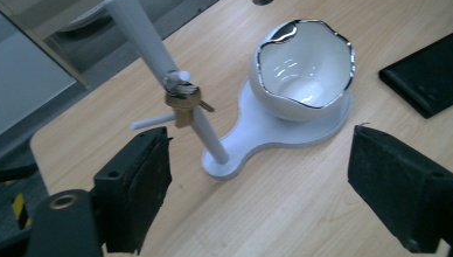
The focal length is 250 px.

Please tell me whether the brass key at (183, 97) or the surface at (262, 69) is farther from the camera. The surface at (262, 69) lies farther out.
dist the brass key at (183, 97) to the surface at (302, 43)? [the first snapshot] Estimated: 22.9 cm.
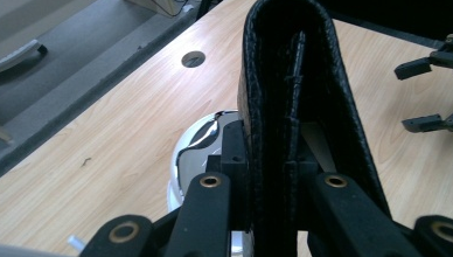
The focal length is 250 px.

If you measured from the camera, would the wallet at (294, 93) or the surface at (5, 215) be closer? It's the wallet at (294, 93).
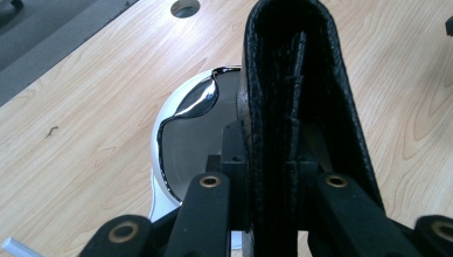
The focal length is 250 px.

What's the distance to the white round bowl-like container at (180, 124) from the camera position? About 18.6 cm.
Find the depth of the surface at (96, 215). Around 27.9 cm.
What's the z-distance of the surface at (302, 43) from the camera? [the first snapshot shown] Maybe 36.0 cm.
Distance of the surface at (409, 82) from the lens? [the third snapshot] Around 30.6 cm.
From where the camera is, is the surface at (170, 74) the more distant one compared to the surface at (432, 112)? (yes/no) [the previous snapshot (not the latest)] Yes.
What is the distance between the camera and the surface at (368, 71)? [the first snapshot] Roughly 39.3 cm from the viewpoint.
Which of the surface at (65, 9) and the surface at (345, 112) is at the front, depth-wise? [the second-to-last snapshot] The surface at (345, 112) is in front.
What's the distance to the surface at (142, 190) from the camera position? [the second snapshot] 37.1 cm, roughly.
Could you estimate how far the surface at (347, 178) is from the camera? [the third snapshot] The camera is 7.3 cm from the surface at (347, 178).
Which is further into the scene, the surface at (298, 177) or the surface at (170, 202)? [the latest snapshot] The farther one is the surface at (170, 202).
